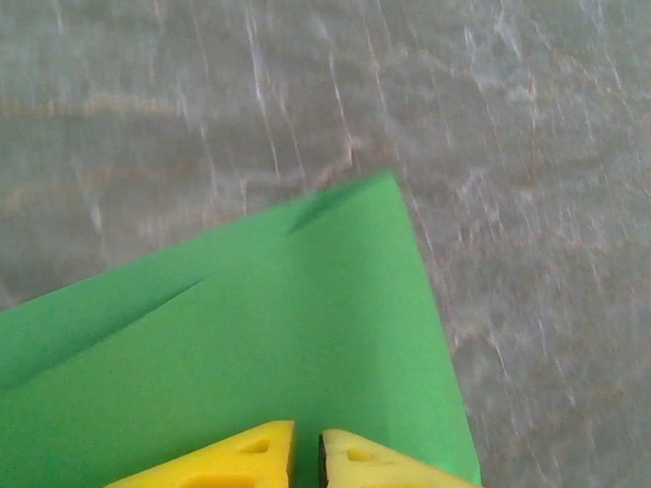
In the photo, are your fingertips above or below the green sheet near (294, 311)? below
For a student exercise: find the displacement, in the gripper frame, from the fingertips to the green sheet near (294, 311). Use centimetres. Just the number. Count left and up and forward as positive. [0.3, 2.4, 1.7]
